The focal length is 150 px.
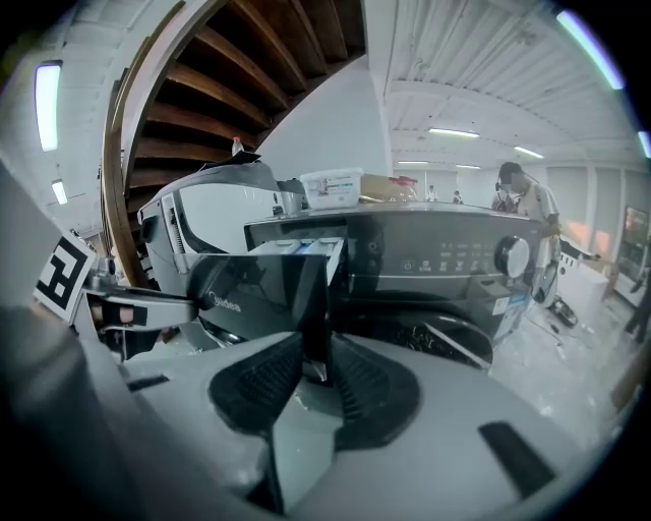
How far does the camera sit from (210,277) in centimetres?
12.6

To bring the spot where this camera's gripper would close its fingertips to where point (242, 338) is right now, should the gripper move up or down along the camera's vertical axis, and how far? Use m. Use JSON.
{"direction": "down", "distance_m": 0.022}

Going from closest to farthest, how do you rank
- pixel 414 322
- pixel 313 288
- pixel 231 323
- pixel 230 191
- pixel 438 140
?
pixel 313 288
pixel 231 323
pixel 414 322
pixel 230 191
pixel 438 140

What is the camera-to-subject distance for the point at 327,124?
122.2 cm

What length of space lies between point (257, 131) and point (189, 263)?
1822mm

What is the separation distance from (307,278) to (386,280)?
15.9 cm

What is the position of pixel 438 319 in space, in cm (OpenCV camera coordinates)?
(18.1, 8.9, 18.9)

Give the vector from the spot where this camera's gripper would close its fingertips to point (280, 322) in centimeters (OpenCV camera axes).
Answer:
(-2.3, -0.5, 0.6)

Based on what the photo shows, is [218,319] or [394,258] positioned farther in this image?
[394,258]

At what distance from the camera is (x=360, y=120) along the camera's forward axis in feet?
3.855

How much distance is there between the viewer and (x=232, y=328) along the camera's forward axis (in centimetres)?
13.2

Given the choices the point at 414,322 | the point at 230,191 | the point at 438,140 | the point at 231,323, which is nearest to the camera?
the point at 231,323

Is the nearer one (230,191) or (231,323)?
(231,323)

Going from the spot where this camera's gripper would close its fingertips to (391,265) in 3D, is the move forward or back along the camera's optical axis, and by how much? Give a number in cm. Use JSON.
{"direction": "forward", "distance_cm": 10.0}

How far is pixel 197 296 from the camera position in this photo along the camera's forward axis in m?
0.139

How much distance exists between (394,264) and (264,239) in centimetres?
23.2

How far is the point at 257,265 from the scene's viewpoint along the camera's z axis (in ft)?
0.355

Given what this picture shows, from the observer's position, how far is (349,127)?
121.6 centimetres

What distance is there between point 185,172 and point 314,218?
163.4 cm

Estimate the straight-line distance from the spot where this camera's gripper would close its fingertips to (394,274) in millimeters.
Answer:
158

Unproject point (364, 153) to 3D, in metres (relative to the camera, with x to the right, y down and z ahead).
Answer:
(0.454, -1.058, 1.304)

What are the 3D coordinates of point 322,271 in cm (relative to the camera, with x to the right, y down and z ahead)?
(0.3, 0.7, 9.6)

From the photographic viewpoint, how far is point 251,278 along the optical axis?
112 millimetres

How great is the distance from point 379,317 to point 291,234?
0.665 ft

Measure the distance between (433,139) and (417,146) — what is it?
48.0 cm

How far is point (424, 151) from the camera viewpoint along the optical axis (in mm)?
3120

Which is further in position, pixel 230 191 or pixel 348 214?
pixel 230 191
